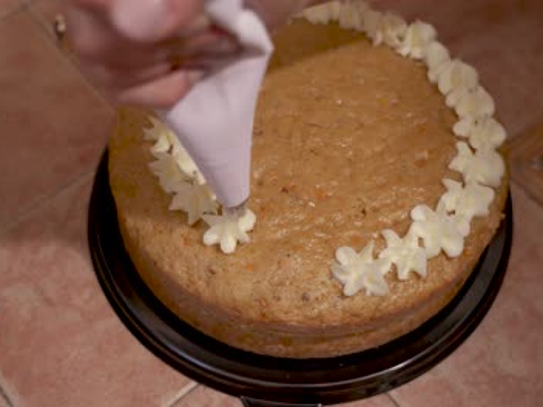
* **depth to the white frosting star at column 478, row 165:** 661 mm
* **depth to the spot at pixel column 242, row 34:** 452 mm
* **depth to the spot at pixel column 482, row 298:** 692 mm
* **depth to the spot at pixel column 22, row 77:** 818 mm
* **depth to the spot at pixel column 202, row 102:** 477 mm
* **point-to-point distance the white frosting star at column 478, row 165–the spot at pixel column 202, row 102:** 237 mm
